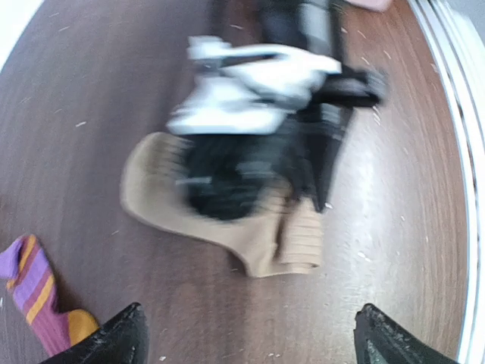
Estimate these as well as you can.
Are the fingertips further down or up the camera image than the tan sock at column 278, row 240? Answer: down
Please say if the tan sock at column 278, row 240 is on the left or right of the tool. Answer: right
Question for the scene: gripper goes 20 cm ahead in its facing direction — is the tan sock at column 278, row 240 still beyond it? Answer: no
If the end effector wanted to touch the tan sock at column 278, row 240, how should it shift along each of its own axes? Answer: right: 2.1 cm; down: 3.0 cm; forward: 9.9 cm
